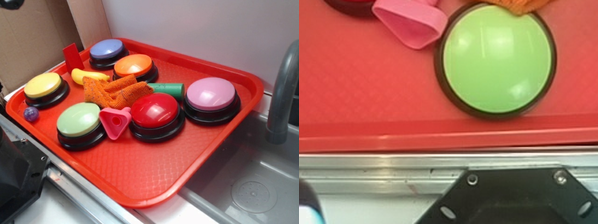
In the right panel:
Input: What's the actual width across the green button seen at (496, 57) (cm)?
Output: 7.2 centimetres
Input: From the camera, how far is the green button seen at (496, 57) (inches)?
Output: 10.1 inches
